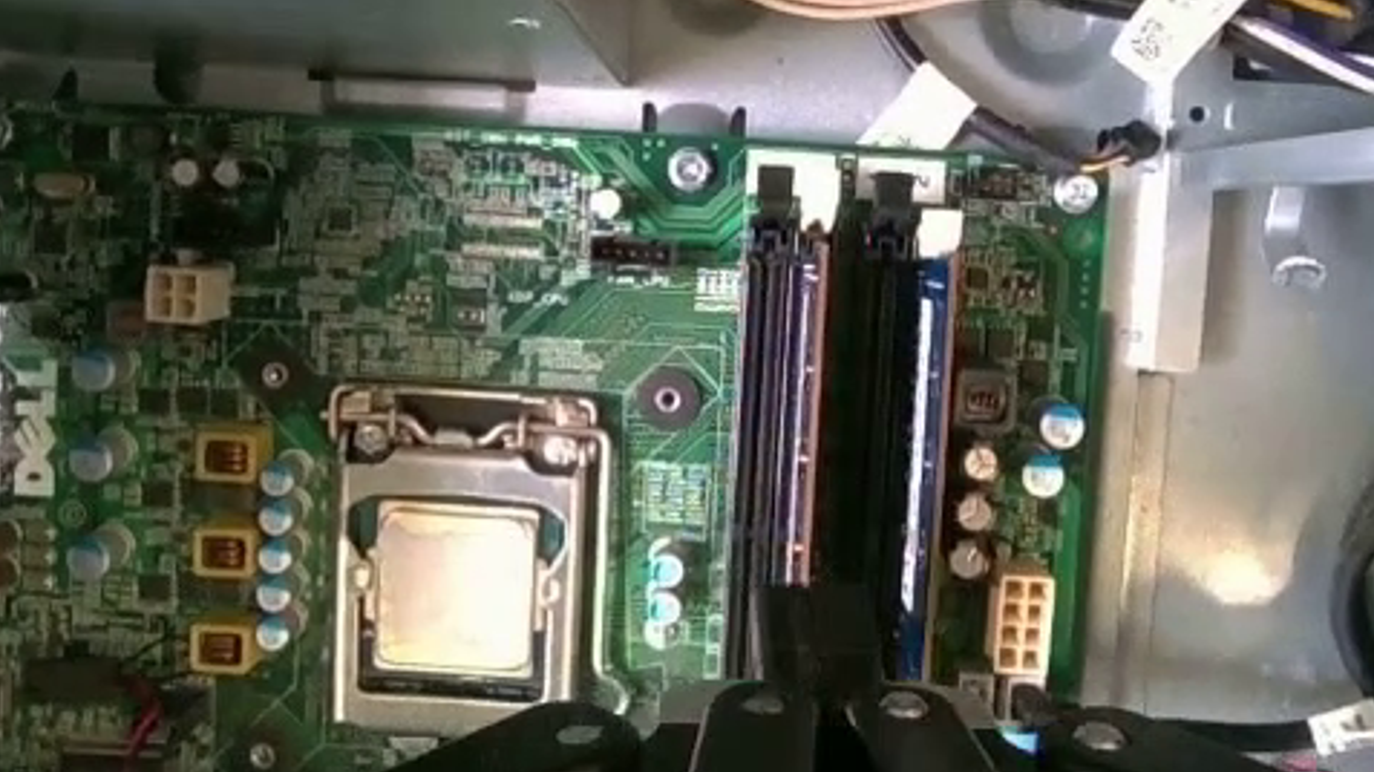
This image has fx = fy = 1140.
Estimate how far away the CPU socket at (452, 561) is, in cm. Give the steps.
True size ≈ 4.8 cm
Endpoints: (338, 561), (594, 561)
Size in pixels = 594 - 338 = 256 px
Distance from the camera = focal length * true size / size in pixels = 1140 * 4.8 / 256 = 21.4 cm
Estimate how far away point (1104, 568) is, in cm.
23.0
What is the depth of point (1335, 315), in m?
0.232
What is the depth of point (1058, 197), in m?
0.213
